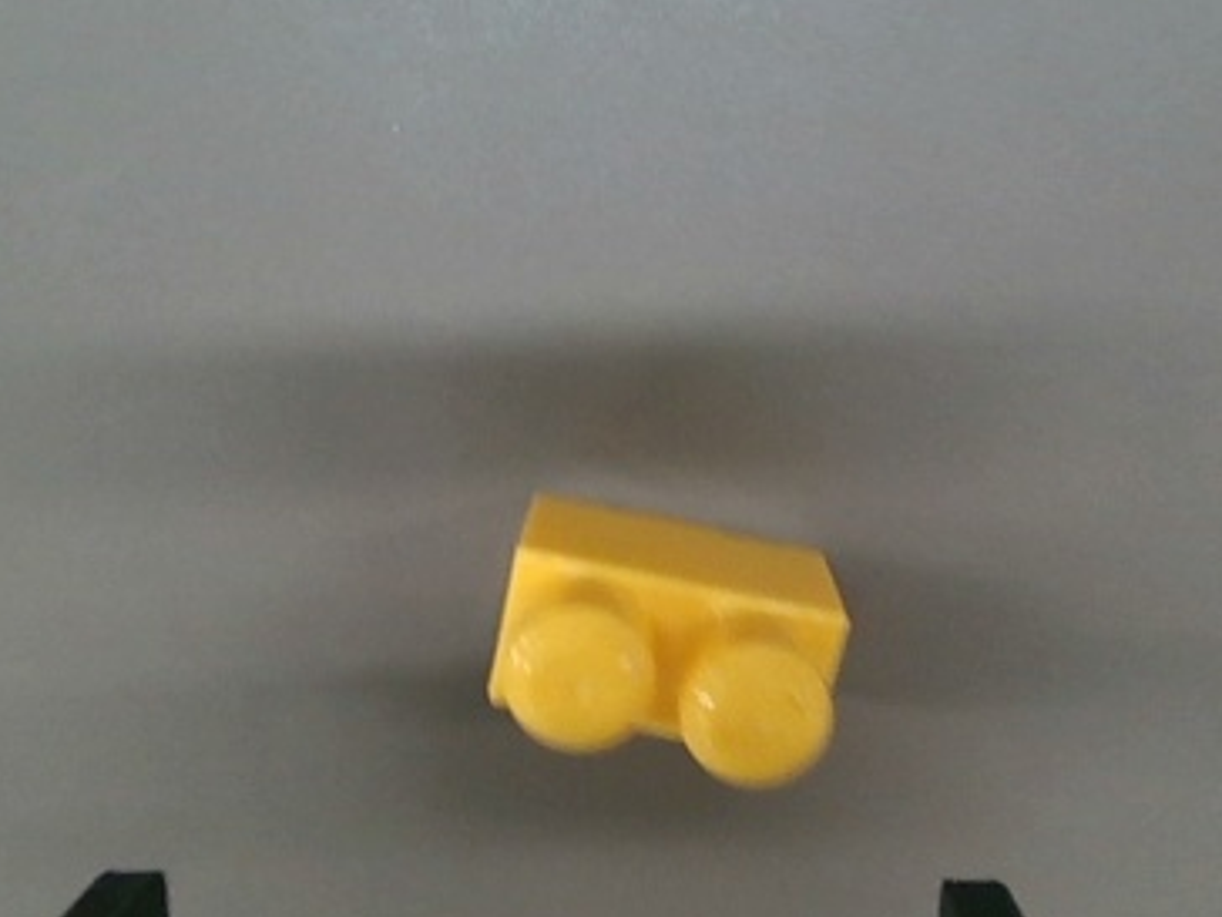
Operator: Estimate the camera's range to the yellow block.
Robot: around 23.5 centimetres
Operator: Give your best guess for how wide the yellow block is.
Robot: around 6.0 centimetres
